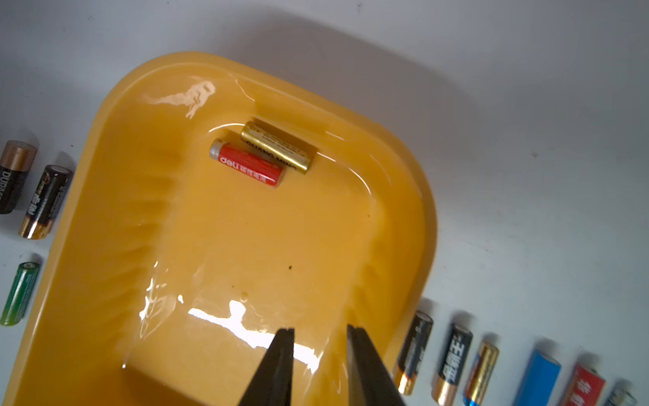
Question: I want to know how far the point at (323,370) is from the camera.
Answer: The point at (323,370) sits about 18.5 centimeters away.

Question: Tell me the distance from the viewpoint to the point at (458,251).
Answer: The point at (458,251) sits about 18.2 centimeters away.

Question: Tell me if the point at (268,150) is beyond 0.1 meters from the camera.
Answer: yes

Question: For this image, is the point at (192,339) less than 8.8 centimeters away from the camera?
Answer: no

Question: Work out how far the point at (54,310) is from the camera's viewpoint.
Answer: Maybe 12.3 centimeters.

